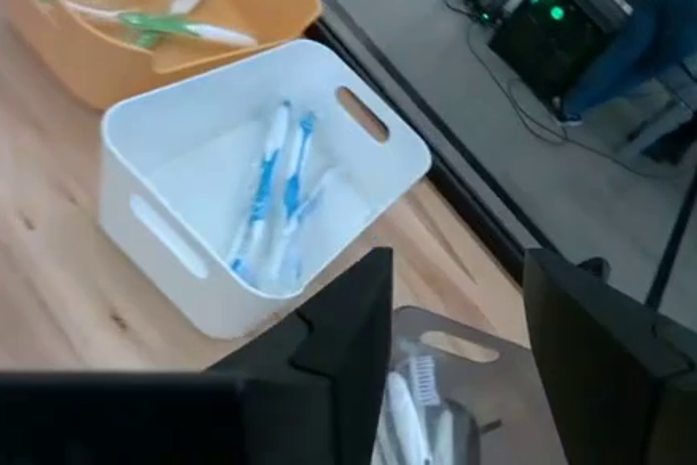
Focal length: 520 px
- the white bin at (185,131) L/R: Left.
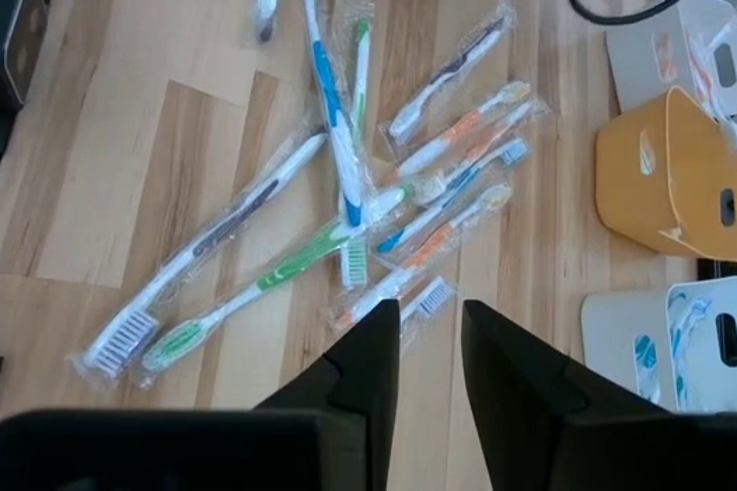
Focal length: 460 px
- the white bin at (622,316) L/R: Right.
